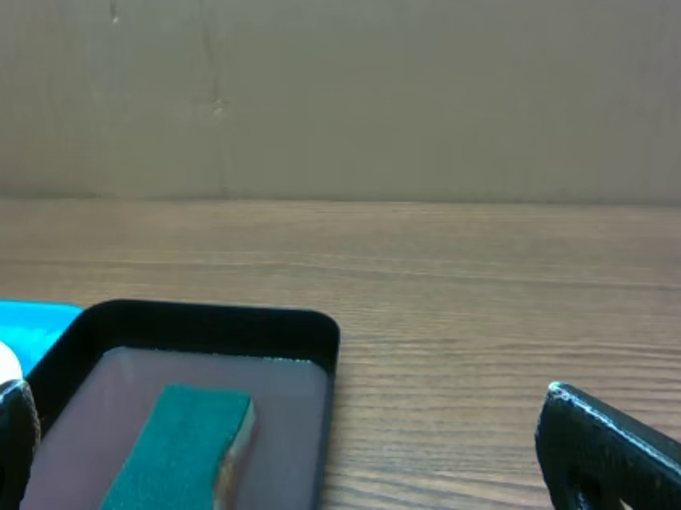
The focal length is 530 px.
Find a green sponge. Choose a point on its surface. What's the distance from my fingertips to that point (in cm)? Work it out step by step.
Where the fingertips would meet: at (283, 409), depth ≈ 9.5 cm
Green sponge: at (176, 476), depth ≈ 25.6 cm
Ahead = object depth - fingertip depth = 25.6 - 9.5 = 16.1 cm
Right of the fingertips ≈ -5.3 cm
Down from the fingertips ≈ 9.3 cm
Total distance = sqrt(ahead^2 + right^2 + down^2) = sqrt(16.1^2 + (-5.3)^2 + 9.3^2) = 19.3 cm
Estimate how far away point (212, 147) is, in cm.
62.6
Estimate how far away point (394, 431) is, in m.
0.317
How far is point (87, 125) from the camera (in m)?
0.639
